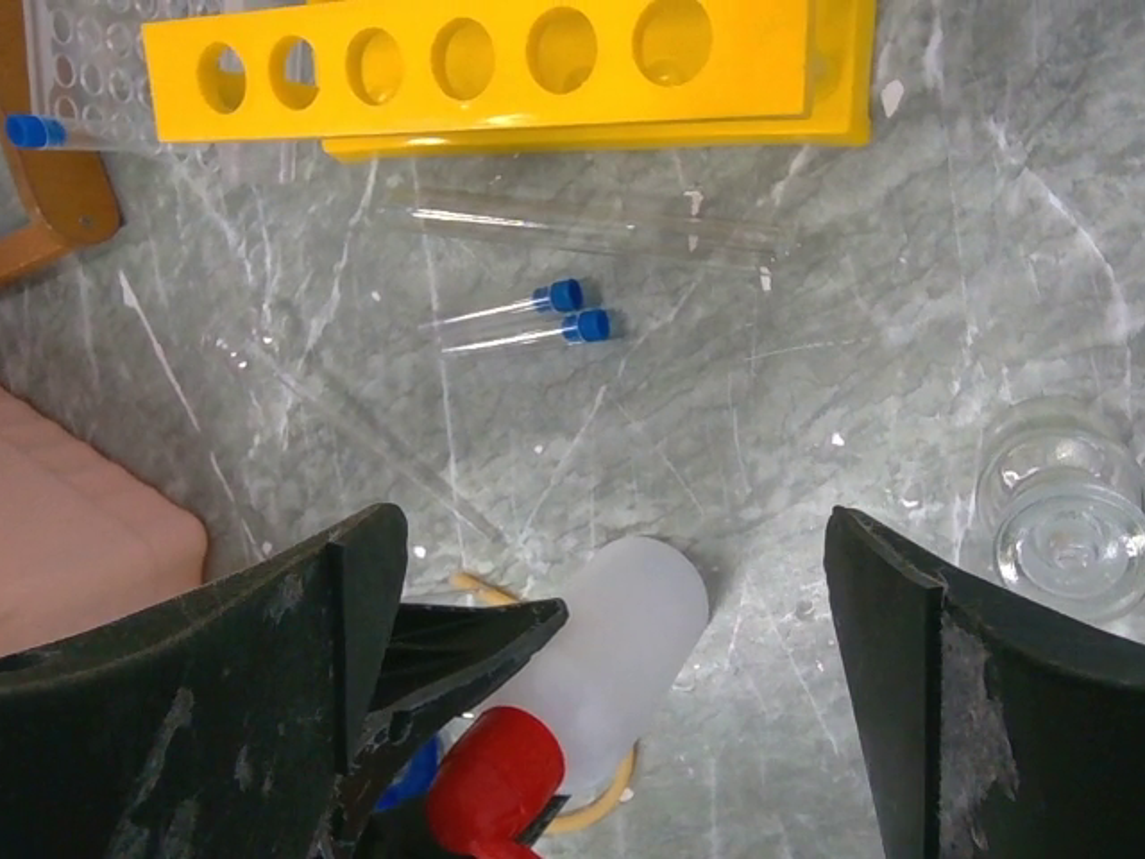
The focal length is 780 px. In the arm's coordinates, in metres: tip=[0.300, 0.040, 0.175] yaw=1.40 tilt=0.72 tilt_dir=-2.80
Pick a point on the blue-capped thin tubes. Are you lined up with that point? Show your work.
Blue-capped thin tubes: at (537, 303)
Going straight down, the gripper lands at: (804, 370)
Gap right in the picture ≈ -0.110 m
Gap up in the picture ≈ 0.022 m
Picture right, in the arm's axes = (cos(yaw), sin(yaw)) = (cos(1.40), sin(1.40)) = (0.170, 0.985)
Picture up, in the arm's axes = (-sin(yaw), cos(yaw)) = (-0.985, 0.170)
Move = gap right × picture right + gap up × picture up = -0.110 × (0.170, 0.985) + 0.022 × (-0.985, 0.170) = (-0.040, -0.105) m
Target = tip + move = (0.300, 0.040) + (-0.040, -0.105) = (0.260, -0.065) m
Distance to move = √((-0.040)² + (-0.105)²) = 0.112 m
Lined up (within 0.02 m)? 0.112 ≥ 0.02, so no
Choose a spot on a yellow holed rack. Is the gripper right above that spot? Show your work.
Yellow holed rack: at (757, 45)
Going straight down, the gripper lands at: (804, 370)
Gap right in the picture ≈ 0.005 m (as if seen from straight overhead; perspective puts the point's pixel left of the landing spot)
Gap up in the picture ≈ 0.097 m
Picture right, in the arm's axes = (cos(yaw), sin(yaw)) = (cos(1.40), sin(1.40)) = (0.170, 0.985)
Picture up, in the arm's axes = (-sin(yaw), cos(yaw)) = (-0.985, 0.170)
Move = gap right × picture right + gap up × picture up = 0.005 × (0.170, 0.985) + 0.097 × (-0.985, 0.170) = (-0.095, 0.021) m
Target = tip + move = (0.300, 0.040) + (-0.095, 0.021) = (0.205, 0.061) m
Distance to move = √((-0.095)² + 0.021²) = 0.097 m
Lined up (within 0.02 m)? 0.097 ≥ 0.02, so no
